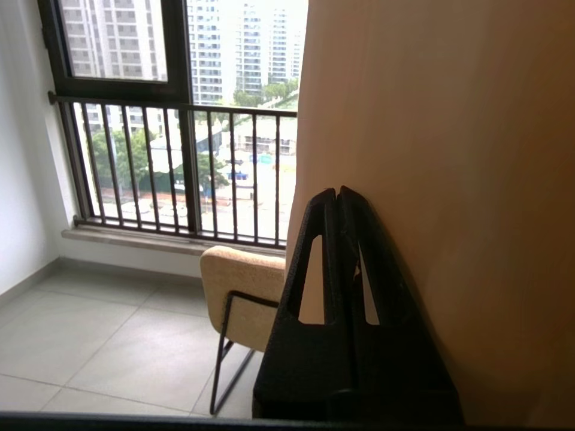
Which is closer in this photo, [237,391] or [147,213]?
[237,391]

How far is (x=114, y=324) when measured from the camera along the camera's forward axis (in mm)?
2064

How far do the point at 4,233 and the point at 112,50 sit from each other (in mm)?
1162

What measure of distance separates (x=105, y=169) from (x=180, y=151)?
0.516 m

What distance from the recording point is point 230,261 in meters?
1.225

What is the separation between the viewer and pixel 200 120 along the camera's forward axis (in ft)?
6.871

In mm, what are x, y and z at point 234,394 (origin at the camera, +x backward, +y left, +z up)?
(-1677, 228, -776)

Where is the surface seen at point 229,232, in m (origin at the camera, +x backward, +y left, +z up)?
(-2.338, 0.347, -0.104)

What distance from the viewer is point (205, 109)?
2051mm

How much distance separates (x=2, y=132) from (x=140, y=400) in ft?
5.141

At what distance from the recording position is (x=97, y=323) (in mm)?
2068

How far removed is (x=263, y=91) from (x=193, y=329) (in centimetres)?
129.7

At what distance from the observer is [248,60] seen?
6.394 ft

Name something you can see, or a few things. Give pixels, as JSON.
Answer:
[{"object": "curtains", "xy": [489, 179]}]

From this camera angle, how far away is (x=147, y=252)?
7.801 ft

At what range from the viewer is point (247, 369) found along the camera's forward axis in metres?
1.802
